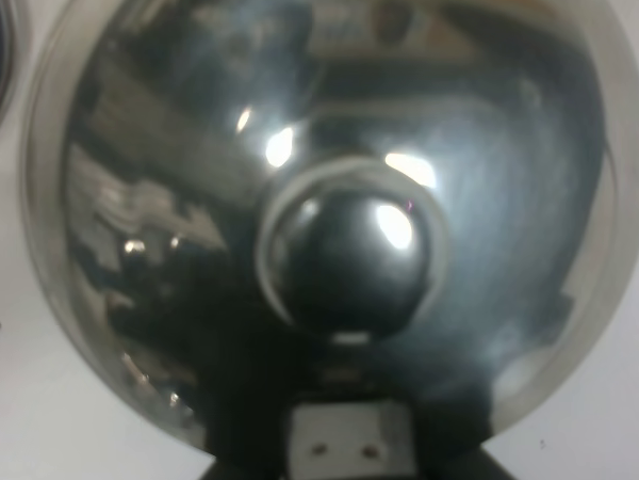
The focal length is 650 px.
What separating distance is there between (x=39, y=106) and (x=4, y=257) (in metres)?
0.058

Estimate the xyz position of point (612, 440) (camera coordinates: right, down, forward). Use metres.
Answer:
(0.130, 0.088, 0.290)

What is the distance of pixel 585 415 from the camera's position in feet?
0.954

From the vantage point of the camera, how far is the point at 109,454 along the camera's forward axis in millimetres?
303

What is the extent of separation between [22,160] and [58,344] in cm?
8.8

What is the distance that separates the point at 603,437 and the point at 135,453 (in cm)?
21.7

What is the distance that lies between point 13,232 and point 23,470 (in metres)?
0.129

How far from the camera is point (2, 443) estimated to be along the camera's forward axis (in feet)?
0.821

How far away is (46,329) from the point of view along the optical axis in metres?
0.226

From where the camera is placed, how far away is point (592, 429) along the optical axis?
29.1 cm

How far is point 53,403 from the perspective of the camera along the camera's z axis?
0.833 ft

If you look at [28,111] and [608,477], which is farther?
[608,477]

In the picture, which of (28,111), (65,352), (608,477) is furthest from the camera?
(608,477)

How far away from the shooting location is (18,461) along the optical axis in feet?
0.867

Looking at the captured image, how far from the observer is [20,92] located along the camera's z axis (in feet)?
0.551

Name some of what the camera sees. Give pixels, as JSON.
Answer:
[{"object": "stainless steel teapot", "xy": [333, 229]}]

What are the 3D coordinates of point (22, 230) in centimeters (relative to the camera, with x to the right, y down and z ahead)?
(-8.6, -0.3, 18.9)
